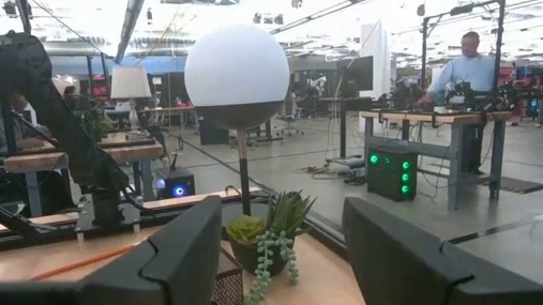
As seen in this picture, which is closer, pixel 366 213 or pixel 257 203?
pixel 366 213

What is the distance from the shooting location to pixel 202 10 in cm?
477.9

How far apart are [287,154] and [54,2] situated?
3681 mm

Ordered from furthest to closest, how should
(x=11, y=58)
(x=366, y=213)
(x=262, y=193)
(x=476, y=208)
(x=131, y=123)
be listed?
(x=476, y=208)
(x=131, y=123)
(x=262, y=193)
(x=11, y=58)
(x=366, y=213)

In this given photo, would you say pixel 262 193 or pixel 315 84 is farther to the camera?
pixel 315 84

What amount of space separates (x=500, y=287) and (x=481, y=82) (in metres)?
3.95

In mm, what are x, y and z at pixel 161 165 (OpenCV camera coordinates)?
(-1057, 123, 3286)

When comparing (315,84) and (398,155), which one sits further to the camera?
(315,84)

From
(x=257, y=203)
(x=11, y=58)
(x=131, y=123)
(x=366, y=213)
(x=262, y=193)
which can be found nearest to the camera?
(x=366, y=213)

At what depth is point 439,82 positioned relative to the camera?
3451mm

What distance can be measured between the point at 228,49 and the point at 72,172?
0.38 metres

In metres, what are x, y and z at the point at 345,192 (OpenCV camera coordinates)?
(0.767, 0.416, 3.699)

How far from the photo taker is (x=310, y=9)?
487.7 centimetres

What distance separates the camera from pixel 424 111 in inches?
128.69

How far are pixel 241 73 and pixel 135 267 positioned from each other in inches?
22.38

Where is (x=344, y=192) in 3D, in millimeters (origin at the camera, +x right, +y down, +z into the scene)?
(757, 416, 3701)

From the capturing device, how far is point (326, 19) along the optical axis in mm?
4887

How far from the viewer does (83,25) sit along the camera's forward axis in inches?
175.72

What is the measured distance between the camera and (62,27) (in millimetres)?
4357

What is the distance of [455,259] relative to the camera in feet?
0.22

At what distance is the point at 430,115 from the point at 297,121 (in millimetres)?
2385

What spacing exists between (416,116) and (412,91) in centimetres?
56.5

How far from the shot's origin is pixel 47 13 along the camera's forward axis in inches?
168.77
